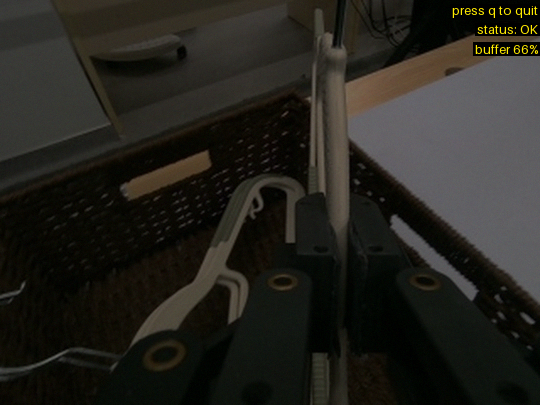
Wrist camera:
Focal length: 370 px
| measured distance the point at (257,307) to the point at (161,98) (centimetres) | 169 |
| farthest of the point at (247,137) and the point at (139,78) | point at (139,78) |
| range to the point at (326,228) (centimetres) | 9 |
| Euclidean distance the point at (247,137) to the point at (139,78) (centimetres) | 160 |
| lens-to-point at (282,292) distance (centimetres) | 7 |
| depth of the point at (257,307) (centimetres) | 6 |
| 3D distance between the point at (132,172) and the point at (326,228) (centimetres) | 25 |
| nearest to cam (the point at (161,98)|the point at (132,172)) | point at (132,172) |
